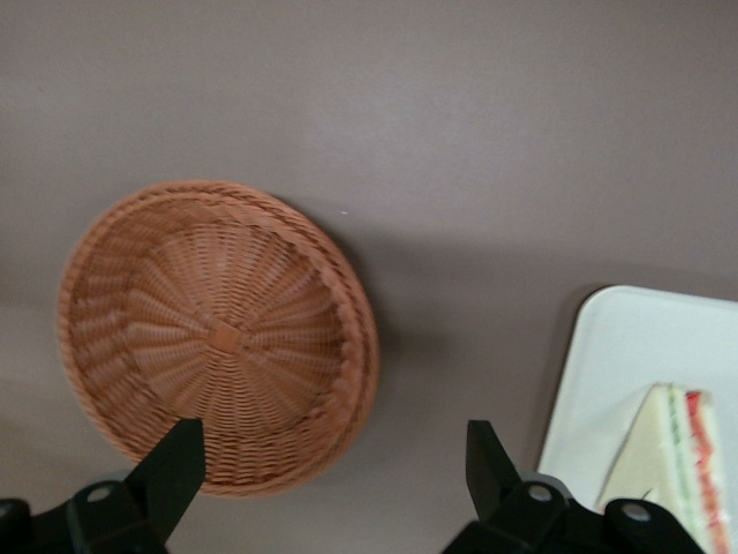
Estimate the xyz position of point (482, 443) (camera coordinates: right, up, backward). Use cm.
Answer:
(3.2, -4.6, -12.8)

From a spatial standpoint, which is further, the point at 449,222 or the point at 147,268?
the point at 147,268

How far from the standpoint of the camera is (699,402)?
405 mm

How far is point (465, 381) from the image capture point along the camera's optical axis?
1.407ft

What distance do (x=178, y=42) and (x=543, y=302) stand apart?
0.398 m

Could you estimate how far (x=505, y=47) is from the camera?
36.3 centimetres

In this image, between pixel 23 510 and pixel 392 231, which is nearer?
pixel 23 510

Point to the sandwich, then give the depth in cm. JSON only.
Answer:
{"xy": [675, 462], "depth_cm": 38.6}

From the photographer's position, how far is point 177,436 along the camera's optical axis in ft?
0.433

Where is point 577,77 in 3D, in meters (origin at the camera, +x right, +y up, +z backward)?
(0.167, 0.167, -0.363)

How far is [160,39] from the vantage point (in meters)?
0.390

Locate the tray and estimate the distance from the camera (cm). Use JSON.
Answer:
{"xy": [600, 369], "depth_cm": 41.1}

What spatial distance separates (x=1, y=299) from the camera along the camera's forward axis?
0.463 metres

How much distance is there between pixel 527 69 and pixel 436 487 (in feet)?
1.312

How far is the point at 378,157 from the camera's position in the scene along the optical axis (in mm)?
392

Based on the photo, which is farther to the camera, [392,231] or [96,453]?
[96,453]

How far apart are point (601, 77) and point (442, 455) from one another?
36.9 cm

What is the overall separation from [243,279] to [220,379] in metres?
0.105

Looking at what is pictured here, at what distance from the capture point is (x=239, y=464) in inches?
17.19

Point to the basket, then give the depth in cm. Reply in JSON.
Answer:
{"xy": [213, 335], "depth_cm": 43.1}
